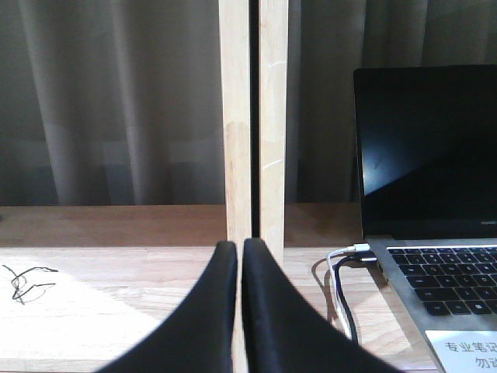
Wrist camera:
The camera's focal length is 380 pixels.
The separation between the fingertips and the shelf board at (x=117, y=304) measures thirty-two centimetres.
